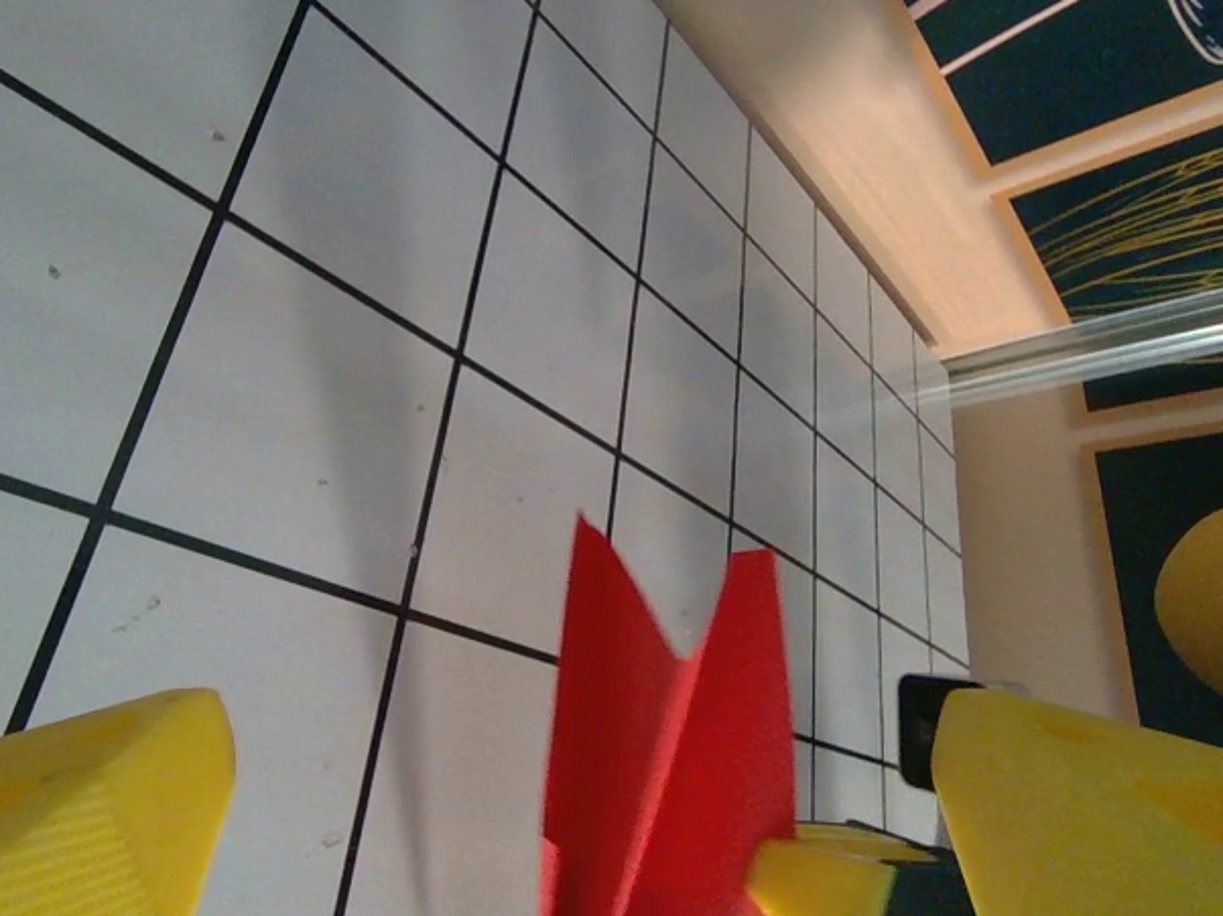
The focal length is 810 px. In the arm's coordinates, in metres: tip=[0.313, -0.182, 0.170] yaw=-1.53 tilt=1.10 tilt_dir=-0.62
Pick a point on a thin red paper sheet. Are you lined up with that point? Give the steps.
Thin red paper sheet: pixel (669, 776)
Where the gripper would land if lowered straight down: (68, 712)
Gap right in the picture ≈ 0.135 m
Gap up in the picture ≈ -0.018 m
Picture right, in the arm's axes = (cos(yaw), sin(yaw)) = (cos(-1.53), sin(-1.53)) = (0.041, -0.999)
Picture up, in the arm's axes = (-sin(yaw), cos(yaw)) = (0.999, 0.041)
Move = gap right × picture right + gap up × picture up = 0.135 × (0.041, -0.999) + (-0.018) × (0.999, 0.041) = (-0.012, -0.136) m
Goal = tip + move = (0.313, -0.182) + (-0.012, -0.136) = (0.301, -0.318) m
Length of the move = √((-0.012)² + (-0.136)²) = 0.137 m
Lined up (within 0.02 m)? 0.137 ≥ 0.02, so no
